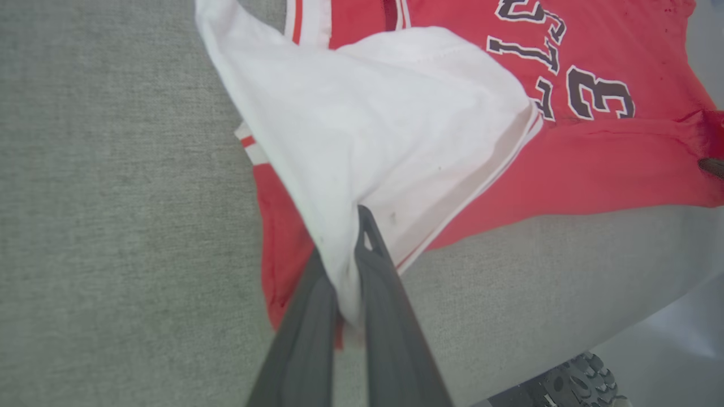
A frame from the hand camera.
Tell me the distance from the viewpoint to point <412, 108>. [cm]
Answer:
14.6 cm
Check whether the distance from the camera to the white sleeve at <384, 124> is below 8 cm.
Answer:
no
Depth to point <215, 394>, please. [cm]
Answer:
12.4 cm
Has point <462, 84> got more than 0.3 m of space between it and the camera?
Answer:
no
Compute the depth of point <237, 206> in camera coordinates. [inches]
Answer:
5.1 in
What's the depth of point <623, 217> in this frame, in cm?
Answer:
22.7 cm
